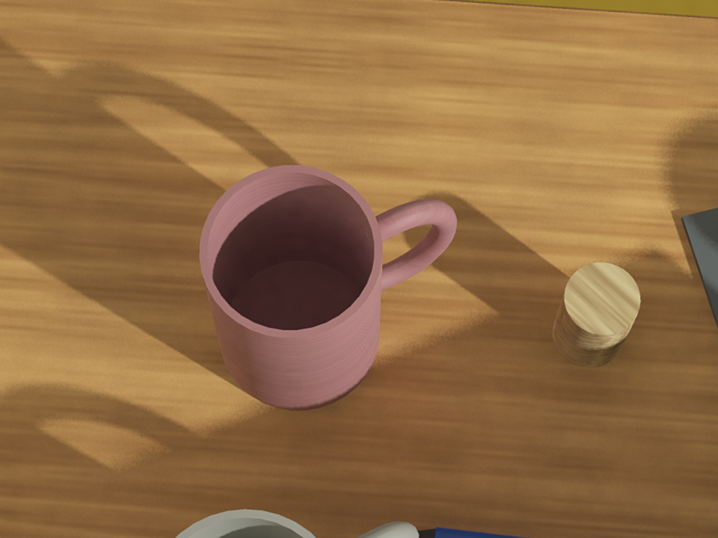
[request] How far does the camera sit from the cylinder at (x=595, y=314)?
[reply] The cylinder at (x=595, y=314) sits about 76.7 cm away.
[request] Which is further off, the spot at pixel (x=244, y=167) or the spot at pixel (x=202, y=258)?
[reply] The spot at pixel (x=244, y=167) is deeper.
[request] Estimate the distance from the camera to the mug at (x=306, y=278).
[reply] I'd estimate 81.9 cm.
